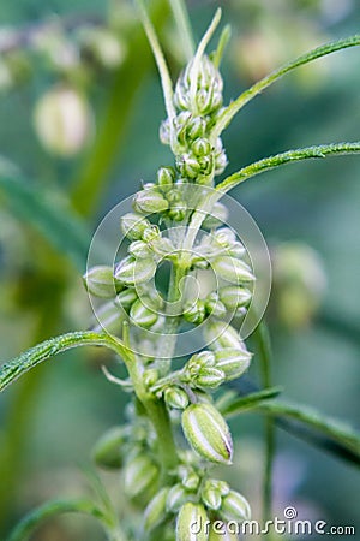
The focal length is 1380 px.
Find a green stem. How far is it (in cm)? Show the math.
Pixel: (270, 421)
Opposite edges: (263, 322), (268, 519)
Size in pixels = √((268 − 263)² + (519 − 322)²) = 197 px
Real size ≈ 1.6 cm
Distance from the camera = focal length × real size / size in pixels = 1380 × 1.6 / 197 = 11.2 cm
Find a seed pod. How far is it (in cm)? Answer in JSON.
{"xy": [208, 433], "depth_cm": 9.5}
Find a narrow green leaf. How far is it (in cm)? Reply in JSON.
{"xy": [250, 400], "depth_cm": 10.2}
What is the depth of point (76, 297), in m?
0.17
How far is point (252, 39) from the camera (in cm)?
16.8
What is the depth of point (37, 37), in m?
0.15
